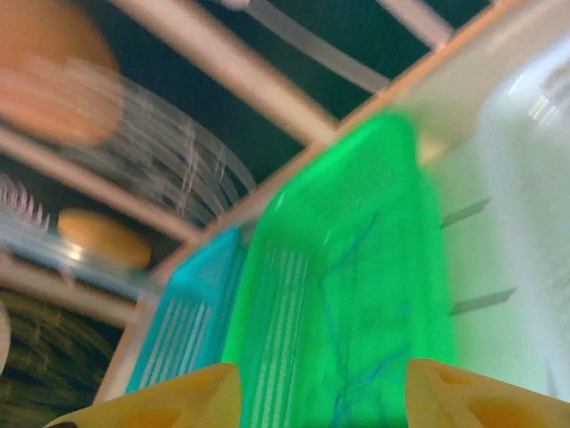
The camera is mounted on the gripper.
Compared with the jaws, is the green basket at (x=293, y=294) on the left or the right?
left
How much approach distance remains between the fingertips and the white basket at (x=567, y=196) in inches? Round it. Digits only.
8
Is the white basket at (x=567, y=196) further left than the gripper is? Reply YES or NO.
NO
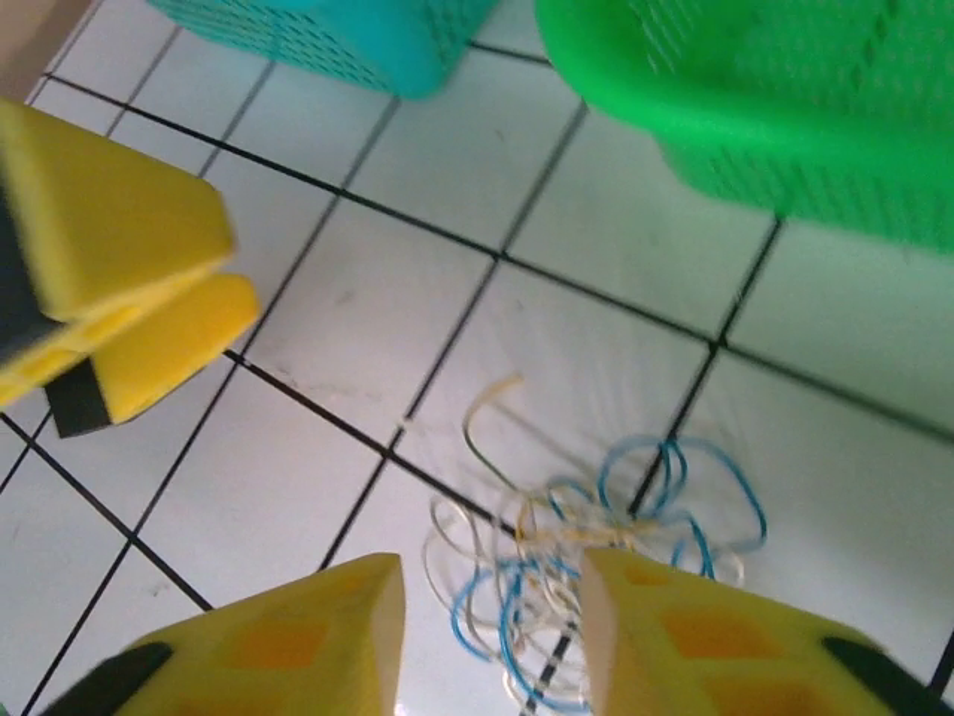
Compared with the jaws, is the green basket at (x=775, y=105) on the left or the right?
right
How much approach distance remains between the fingertips and the green basket at (x=775, y=105) in inches? Round it. Digits only.
3
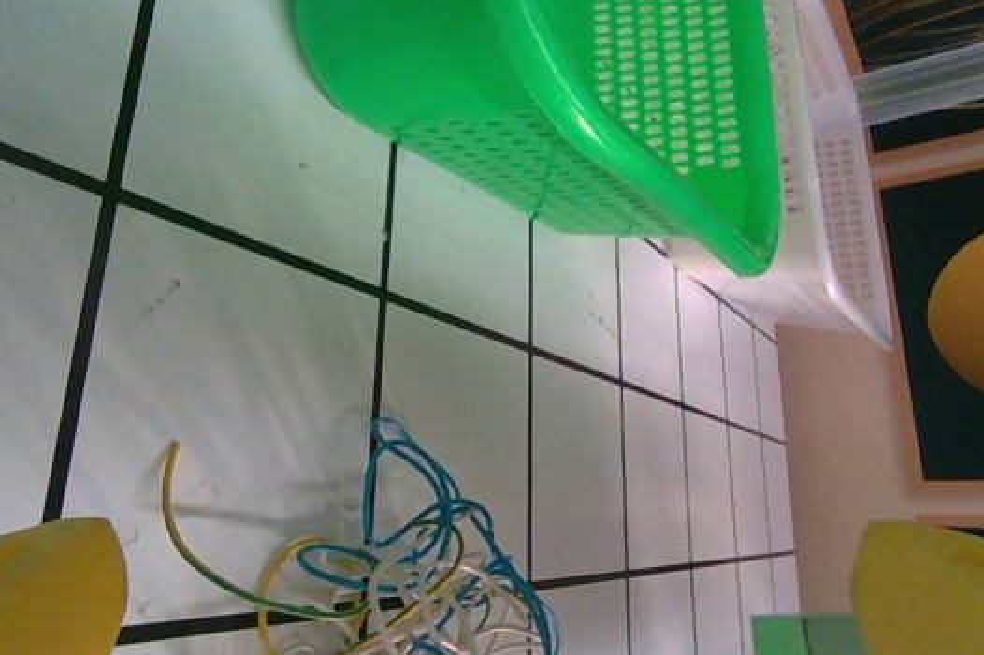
Compared with the jaws, is the green basket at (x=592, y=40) on the left or the right?
right
How much approach distance remains between the fingertips and the green basket in inches? Round it. Digits only.
14
